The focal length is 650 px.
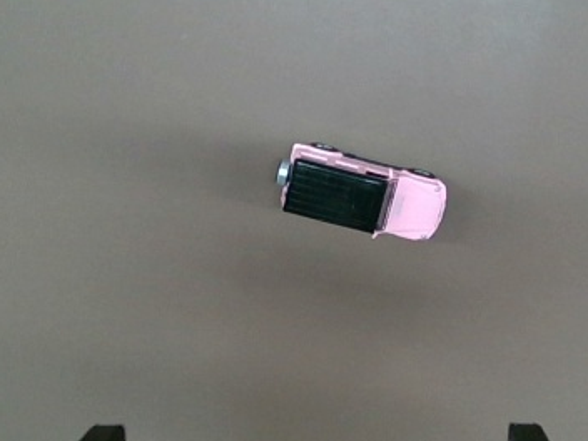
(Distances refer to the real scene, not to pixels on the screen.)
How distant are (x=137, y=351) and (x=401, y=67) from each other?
32.9cm

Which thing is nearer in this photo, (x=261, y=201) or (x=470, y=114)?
(x=470, y=114)

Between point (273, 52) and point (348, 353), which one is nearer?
point (273, 52)

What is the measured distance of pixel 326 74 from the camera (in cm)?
50.2

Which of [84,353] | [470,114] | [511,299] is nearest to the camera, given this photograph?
[470,114]

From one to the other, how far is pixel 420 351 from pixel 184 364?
20.4 centimetres

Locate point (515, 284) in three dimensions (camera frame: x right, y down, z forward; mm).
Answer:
(185, 54, 528)

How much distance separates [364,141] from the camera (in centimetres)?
51.2

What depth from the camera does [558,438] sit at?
559 mm

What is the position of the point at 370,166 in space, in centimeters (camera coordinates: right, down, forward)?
(5.8, -4.1, 48.8)

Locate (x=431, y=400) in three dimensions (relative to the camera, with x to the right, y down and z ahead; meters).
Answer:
(0.121, 0.157, 0.562)

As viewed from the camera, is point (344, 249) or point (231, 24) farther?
point (344, 249)

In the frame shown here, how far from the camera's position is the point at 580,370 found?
1.775 ft

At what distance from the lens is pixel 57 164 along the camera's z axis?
0.544 m

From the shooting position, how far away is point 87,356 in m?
0.586

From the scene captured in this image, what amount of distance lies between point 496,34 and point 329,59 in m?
0.130

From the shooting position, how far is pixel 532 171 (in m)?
0.503

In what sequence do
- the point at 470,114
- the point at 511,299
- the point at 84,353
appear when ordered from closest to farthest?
the point at 470,114
the point at 511,299
the point at 84,353

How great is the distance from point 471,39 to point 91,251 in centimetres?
35.5

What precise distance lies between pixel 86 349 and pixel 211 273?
0.133 metres

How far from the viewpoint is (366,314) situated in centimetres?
54.9

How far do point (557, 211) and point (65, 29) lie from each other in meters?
0.415

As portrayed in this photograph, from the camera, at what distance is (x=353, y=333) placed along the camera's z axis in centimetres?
55.5
